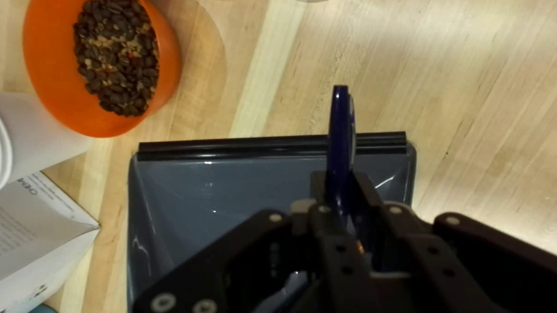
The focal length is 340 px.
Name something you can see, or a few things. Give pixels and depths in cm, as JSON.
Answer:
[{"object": "orange bowl", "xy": [168, 71], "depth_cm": 25.0}, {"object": "dark blue pen", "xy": [340, 126], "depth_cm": 16.1}, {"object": "black-lipped grey dustpan", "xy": [207, 186], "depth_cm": 29.0}]

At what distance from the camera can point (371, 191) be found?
14.4 cm

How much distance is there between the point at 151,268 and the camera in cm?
30.4

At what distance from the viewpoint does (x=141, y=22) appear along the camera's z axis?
259mm

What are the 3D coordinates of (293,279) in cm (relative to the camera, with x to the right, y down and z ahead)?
(1.3, 10.6, 28.7)

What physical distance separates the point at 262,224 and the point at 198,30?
0.207 m

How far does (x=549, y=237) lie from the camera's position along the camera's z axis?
0.769ft

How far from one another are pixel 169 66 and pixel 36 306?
33.3 centimetres

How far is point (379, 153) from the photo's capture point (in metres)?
0.248

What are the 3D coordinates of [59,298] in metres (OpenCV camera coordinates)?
(-0.248, 0.160, 0.382)

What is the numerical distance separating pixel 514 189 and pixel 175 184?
0.864 feet

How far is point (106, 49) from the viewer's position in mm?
274

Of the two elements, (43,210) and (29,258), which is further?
(43,210)

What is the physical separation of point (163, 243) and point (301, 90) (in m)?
0.190

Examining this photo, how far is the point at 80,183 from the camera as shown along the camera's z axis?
338 mm

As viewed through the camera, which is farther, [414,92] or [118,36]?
[118,36]

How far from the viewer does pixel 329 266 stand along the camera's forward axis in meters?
0.088
